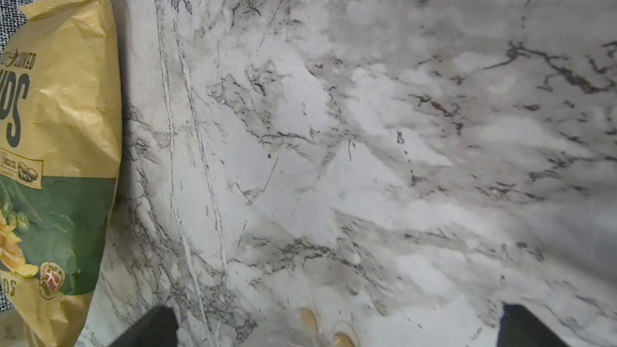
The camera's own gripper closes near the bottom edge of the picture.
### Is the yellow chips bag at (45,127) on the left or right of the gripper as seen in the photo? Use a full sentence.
The side of the gripper that the yellow chips bag is on is the left.

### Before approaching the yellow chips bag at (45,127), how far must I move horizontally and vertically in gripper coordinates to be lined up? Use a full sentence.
To center the yellow chips bag at (45,127) on the tool axis, the gripper moves 225 millimeters left and 22 millimeters down.

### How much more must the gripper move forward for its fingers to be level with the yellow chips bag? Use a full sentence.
The approach-axis offset between the TCP and the yellow chips bag is 167 millimeters.

